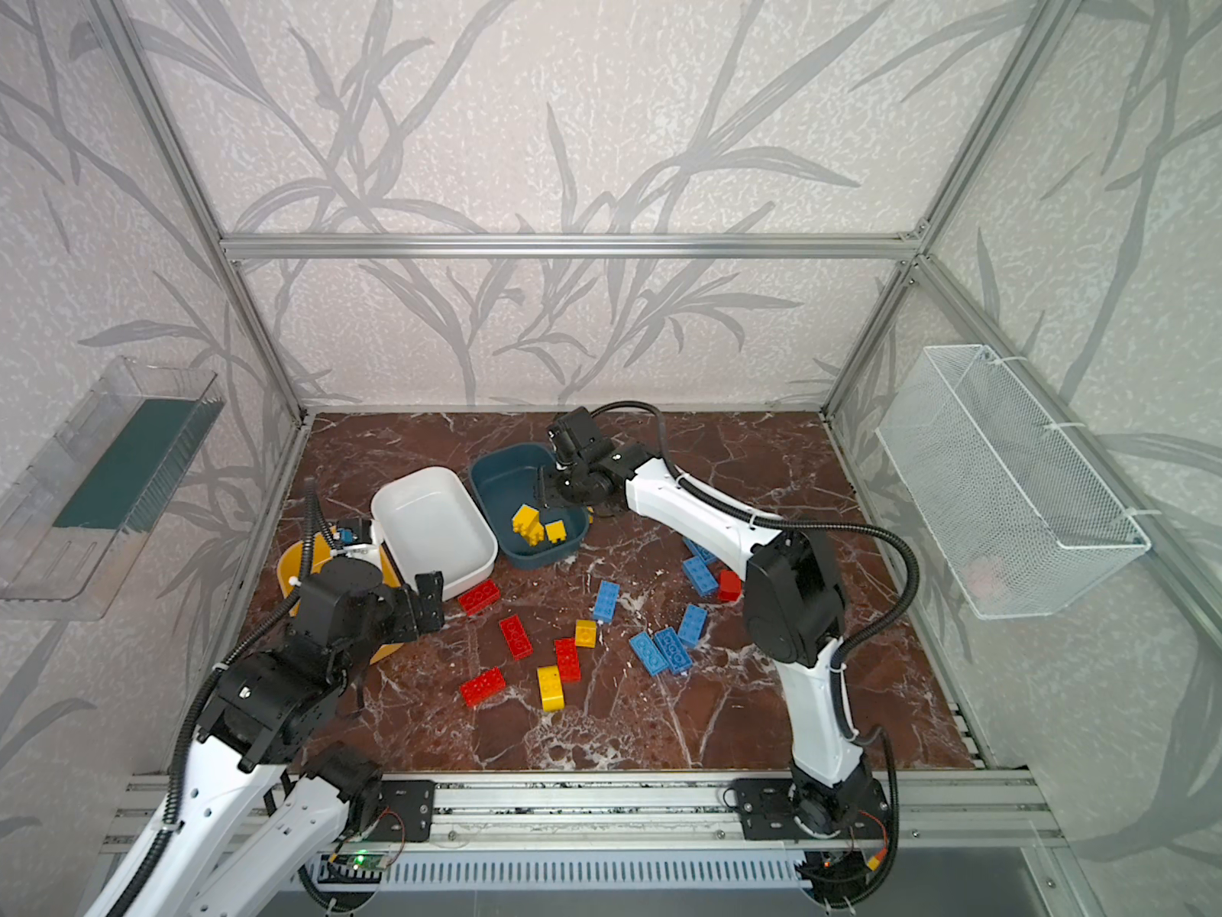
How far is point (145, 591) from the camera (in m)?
0.814
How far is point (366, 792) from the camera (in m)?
0.657
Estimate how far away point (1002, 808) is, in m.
0.762
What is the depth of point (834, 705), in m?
0.590
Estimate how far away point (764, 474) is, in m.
1.122
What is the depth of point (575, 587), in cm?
96.7
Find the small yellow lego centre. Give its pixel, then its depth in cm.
(585, 636), 89.6 cm
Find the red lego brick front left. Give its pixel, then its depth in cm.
(489, 683), 84.4 cm
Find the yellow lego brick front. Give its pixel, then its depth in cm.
(550, 682), 84.5 cm
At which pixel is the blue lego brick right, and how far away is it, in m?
(691, 628), 0.903 m
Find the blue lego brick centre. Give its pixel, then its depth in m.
(607, 601), 0.935 m
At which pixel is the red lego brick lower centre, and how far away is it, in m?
(569, 659), 0.863 m
